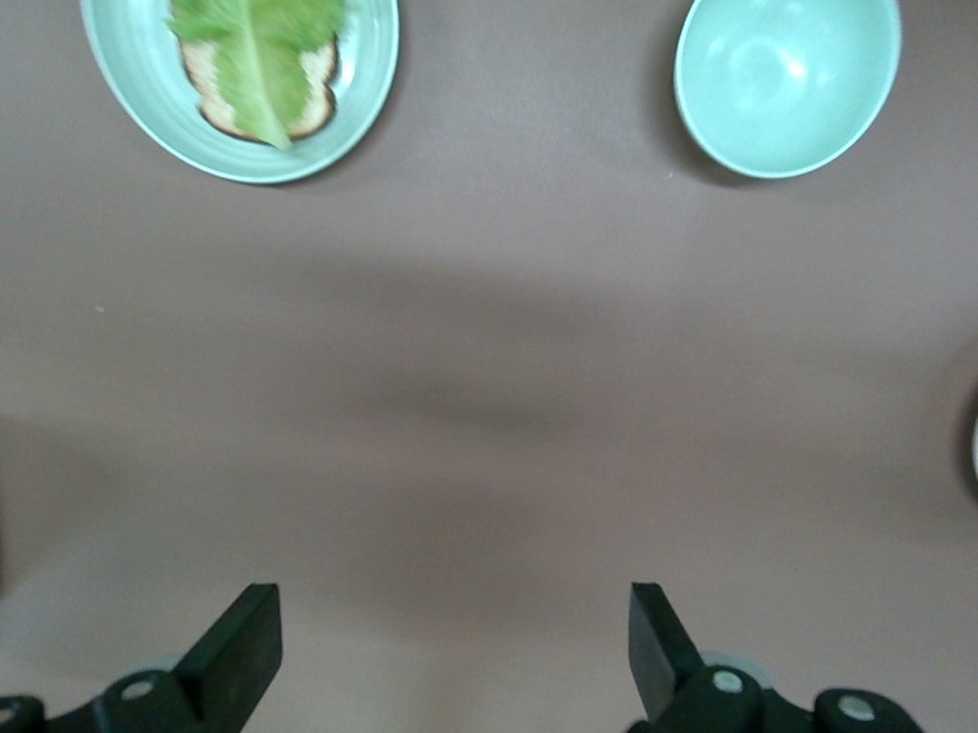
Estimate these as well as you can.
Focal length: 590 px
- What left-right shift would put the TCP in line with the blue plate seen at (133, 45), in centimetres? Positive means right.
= -22.9
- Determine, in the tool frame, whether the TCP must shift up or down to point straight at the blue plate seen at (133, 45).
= up
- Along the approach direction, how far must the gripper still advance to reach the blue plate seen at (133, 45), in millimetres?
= 249
